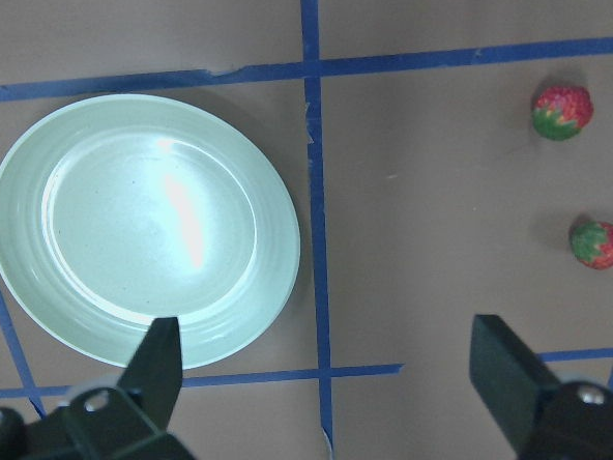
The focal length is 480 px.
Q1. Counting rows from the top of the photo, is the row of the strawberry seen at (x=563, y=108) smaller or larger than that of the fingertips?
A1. Smaller

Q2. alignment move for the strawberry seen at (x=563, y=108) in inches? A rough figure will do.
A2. Right: 6 inches / up: 3 inches

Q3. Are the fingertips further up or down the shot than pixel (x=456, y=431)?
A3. Up

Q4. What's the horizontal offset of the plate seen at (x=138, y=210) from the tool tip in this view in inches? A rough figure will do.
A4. Left: 5 inches

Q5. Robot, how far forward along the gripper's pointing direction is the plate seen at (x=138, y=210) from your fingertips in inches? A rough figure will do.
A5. 6 inches

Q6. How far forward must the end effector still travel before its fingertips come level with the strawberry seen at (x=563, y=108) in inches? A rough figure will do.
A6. 5 inches

